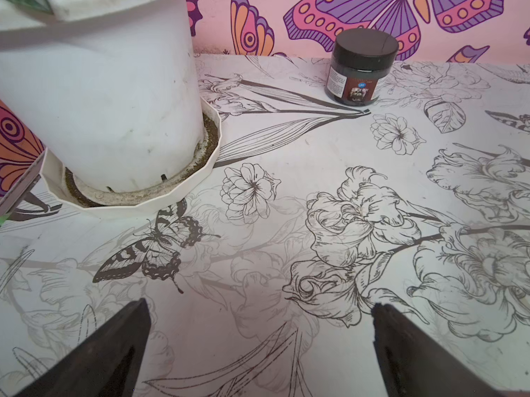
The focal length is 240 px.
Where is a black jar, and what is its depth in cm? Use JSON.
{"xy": [367, 48], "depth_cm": 25.9}
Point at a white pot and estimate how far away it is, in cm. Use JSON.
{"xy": [91, 72], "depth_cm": 13.2}
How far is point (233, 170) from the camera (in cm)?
23.3
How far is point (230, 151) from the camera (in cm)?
25.0
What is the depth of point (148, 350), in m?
0.144
